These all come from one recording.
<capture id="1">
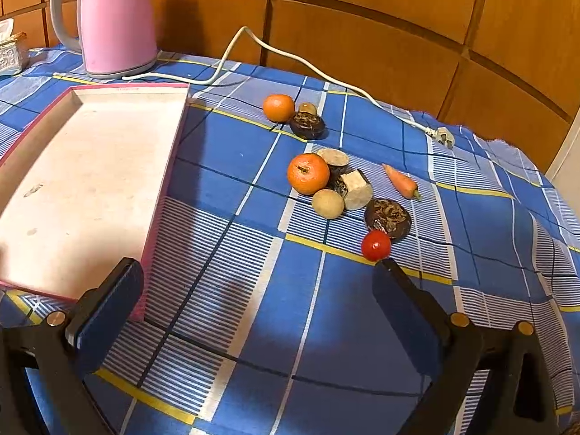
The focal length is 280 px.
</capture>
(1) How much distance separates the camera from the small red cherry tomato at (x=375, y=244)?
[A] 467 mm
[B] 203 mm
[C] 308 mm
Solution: [B] 203 mm
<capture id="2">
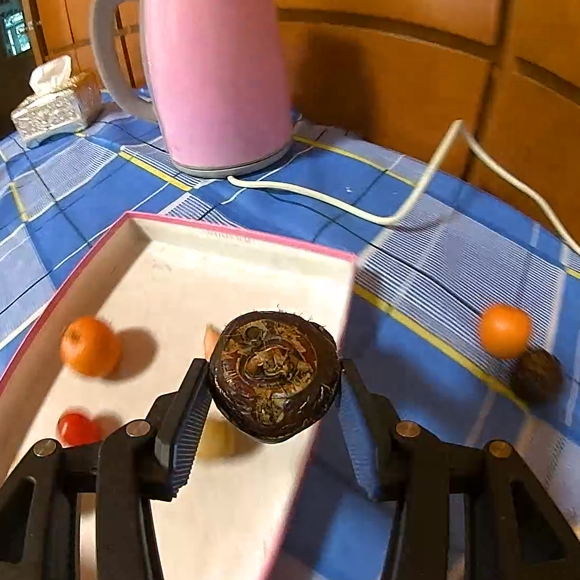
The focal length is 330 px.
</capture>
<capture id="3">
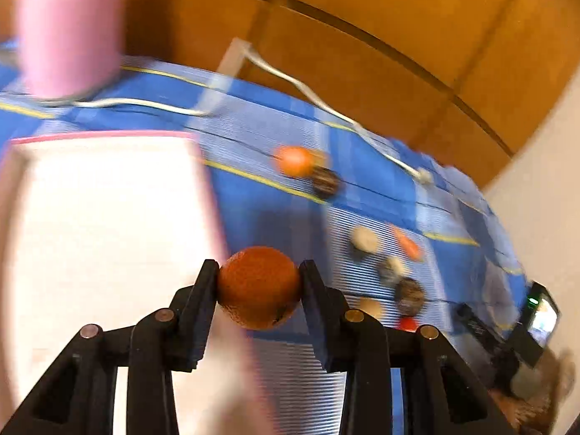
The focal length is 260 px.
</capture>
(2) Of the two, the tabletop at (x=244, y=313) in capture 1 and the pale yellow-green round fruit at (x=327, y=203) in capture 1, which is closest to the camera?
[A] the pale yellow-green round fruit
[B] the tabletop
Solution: [B] the tabletop
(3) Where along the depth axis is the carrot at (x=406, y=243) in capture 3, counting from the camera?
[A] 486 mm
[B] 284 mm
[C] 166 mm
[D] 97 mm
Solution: [B] 284 mm
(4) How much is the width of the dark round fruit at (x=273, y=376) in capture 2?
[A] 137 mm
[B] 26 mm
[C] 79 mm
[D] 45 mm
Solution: [D] 45 mm
